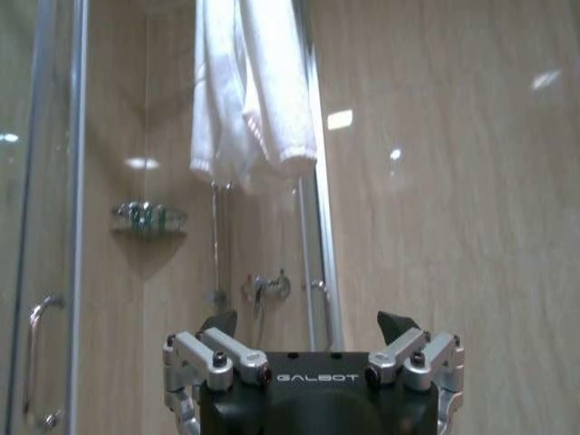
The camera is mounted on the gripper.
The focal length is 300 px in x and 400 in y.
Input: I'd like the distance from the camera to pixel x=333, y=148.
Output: About 1.31 meters
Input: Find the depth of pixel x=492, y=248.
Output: About 1.13 meters
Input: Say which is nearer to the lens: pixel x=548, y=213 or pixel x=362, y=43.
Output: Pixel x=548, y=213
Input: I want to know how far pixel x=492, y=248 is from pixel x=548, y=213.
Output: About 0.23 meters
